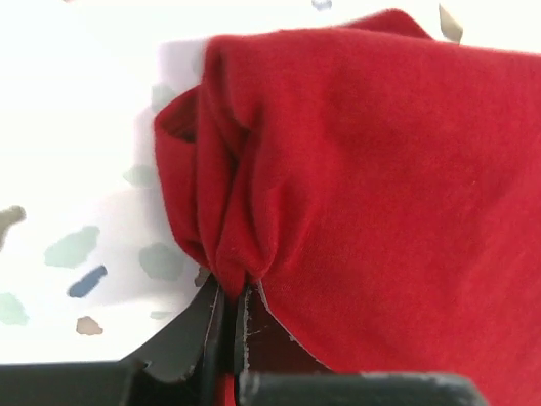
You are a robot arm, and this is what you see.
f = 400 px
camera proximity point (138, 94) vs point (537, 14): point (138, 94)
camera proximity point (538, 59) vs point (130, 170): point (130, 170)
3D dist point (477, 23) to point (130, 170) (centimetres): 13.7
